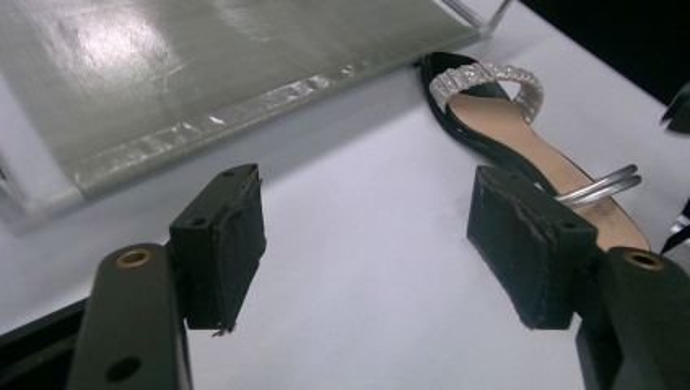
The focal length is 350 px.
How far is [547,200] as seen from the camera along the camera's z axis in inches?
3.34

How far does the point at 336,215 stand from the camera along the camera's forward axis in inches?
9.31

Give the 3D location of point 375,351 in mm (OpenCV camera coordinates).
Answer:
(17, 87, 197)

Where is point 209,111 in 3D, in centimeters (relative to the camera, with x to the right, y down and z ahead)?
(-9.8, -6.0, 25.2)

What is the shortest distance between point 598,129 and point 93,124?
464 millimetres

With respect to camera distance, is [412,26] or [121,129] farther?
[412,26]

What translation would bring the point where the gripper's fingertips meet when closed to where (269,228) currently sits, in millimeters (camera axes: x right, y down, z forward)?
(-52, 25, 111)

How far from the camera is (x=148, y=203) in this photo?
0.679 feet

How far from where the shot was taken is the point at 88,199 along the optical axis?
0.647ft

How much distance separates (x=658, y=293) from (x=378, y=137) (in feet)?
0.773

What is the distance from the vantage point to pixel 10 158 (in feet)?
0.649

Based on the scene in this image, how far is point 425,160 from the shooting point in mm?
286

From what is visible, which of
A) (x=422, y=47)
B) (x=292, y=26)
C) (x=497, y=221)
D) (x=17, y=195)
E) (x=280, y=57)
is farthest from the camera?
(x=422, y=47)

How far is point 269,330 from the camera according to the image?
0.616 ft

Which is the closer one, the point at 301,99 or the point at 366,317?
the point at 366,317

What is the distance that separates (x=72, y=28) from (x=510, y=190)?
0.322m

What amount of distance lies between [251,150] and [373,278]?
12.1cm

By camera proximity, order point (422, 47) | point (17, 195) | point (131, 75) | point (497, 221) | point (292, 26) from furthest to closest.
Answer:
point (422, 47) → point (292, 26) → point (131, 75) → point (17, 195) → point (497, 221)

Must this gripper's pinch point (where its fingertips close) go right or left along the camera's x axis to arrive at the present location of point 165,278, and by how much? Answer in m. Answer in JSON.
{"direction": "left", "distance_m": 0.039}

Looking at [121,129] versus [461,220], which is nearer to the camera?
[121,129]

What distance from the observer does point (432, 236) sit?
0.248 meters

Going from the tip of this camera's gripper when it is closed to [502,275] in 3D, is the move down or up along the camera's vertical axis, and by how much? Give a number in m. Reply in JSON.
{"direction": "down", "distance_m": 0.026}

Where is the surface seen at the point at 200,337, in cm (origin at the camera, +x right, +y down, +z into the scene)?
(-7.3, 7.2, 17.7)

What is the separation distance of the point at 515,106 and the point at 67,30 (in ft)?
1.218

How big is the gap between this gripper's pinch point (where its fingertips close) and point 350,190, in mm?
143

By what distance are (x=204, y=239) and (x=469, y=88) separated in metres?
0.310

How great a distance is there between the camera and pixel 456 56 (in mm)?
350
